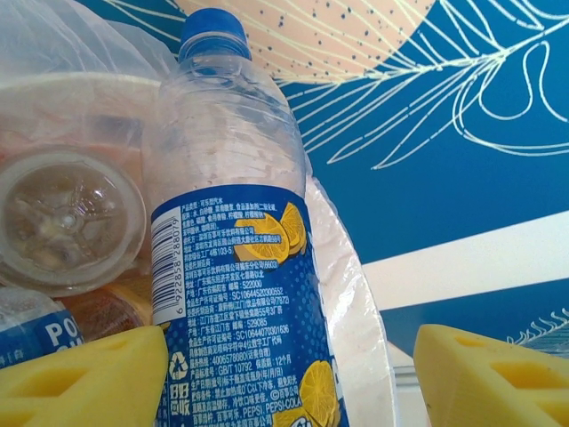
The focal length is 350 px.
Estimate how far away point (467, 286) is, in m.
0.43
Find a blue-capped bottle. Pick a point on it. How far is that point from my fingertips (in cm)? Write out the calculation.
Where the fingertips would meet: pixel (290, 343), depth ≈ 9.4 cm
Blue-capped bottle: pixel (236, 298), depth ≈ 9.3 cm
Forward = object depth - fingertip depth = 9.3 - 9.4 = -0.1 cm
Right of the fingertips ≈ -1.5 cm
Down from the fingertips ≈ -1.2 cm
Distance = sqrt(forward^2 + right^2 + down^2) = sqrt((-0.1)^2 + (-1.5)^2 + (-1.2)^2) = 1.9 cm
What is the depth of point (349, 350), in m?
0.24
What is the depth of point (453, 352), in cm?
7.4
